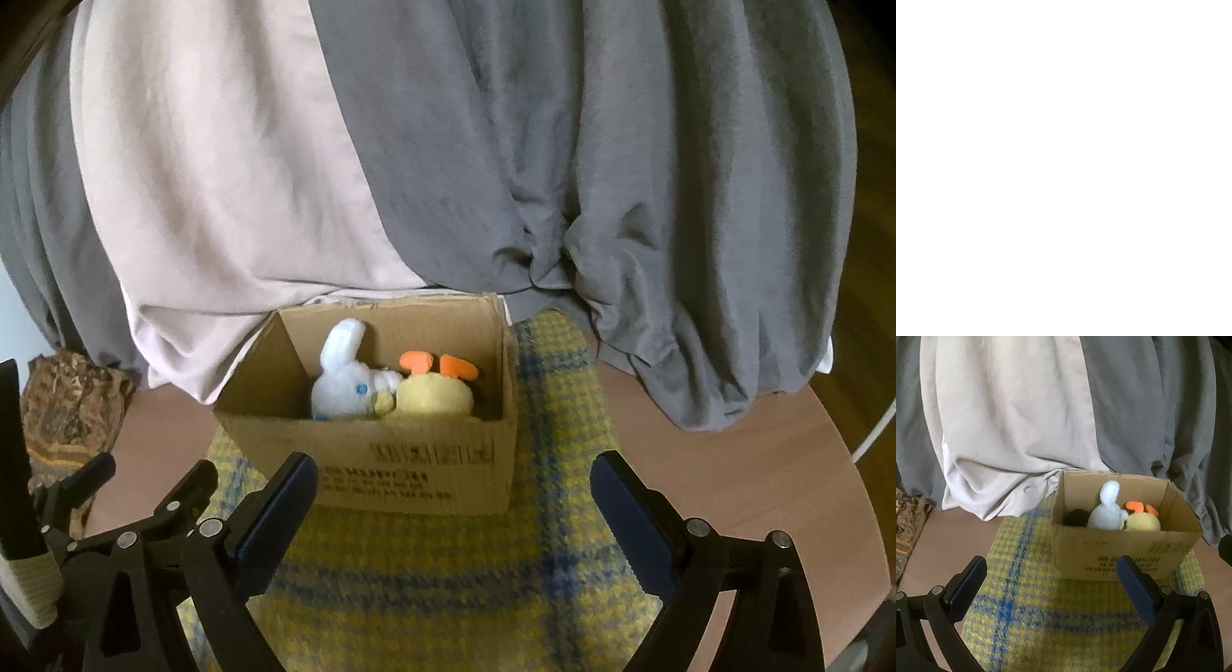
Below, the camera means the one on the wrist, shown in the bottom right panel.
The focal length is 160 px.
Q: Tell me the distance from the viewpoint to the brown table at column 955, row 535. Tell me briefly.
A: 37.4 cm.
Q: Which is more close to camera, the spot at column 1079, row 577 or the spot at column 1002, row 543? Tell me briefly.
A: The spot at column 1079, row 577.
Q: What's the range from the camera to the spot at column 1116, row 470? Tell me briefly.
A: Depth: 46.9 cm.
Q: Checking: how far is the pale curtain at column 1007, row 421 from my camera right now? Tell me briefly.
A: Roughly 32.7 cm from the viewpoint.
